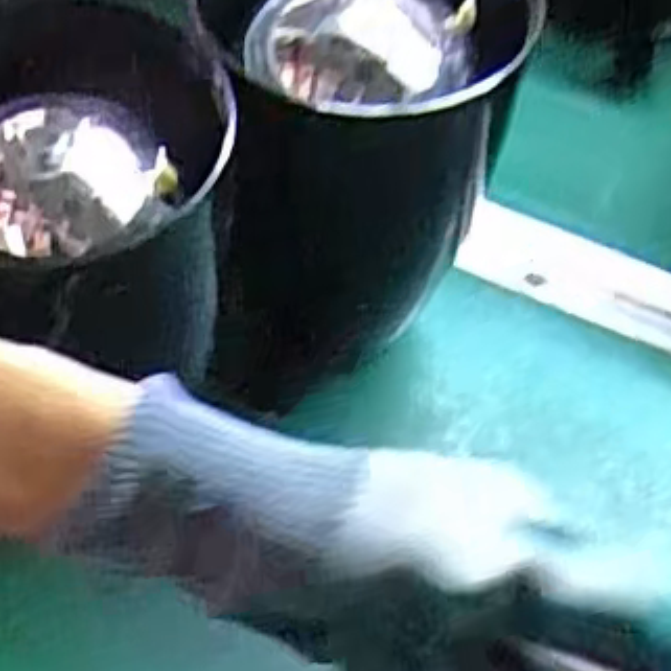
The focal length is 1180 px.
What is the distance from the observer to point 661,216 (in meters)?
0.73

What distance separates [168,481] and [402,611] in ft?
0.22

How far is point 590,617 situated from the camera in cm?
28.5

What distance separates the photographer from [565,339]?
23.83 inches

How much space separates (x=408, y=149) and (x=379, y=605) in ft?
0.66

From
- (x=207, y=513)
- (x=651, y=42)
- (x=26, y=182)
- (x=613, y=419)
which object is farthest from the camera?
(x=651, y=42)

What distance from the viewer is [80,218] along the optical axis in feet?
1.40

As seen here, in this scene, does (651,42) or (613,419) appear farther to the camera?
(651,42)

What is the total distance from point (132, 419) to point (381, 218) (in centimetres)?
20.4

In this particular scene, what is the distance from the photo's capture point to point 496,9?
474 mm

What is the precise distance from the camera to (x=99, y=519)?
306mm

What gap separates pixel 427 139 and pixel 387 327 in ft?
0.42

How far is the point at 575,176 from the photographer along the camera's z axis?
2.455 ft

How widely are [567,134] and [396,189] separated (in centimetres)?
30.9

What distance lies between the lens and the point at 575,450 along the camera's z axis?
558 mm

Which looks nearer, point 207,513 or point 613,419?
point 207,513

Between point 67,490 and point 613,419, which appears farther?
point 613,419

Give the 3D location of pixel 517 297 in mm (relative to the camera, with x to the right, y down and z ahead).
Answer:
(91, -18, 614)

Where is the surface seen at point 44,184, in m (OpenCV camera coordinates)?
(-0.099, -0.051, 0.402)

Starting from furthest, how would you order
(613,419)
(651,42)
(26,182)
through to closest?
(651,42), (613,419), (26,182)

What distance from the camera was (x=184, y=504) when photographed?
299mm

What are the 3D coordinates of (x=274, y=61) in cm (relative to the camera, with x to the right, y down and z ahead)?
(-2.4, -10.4, 46.7)

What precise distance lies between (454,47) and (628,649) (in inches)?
10.51
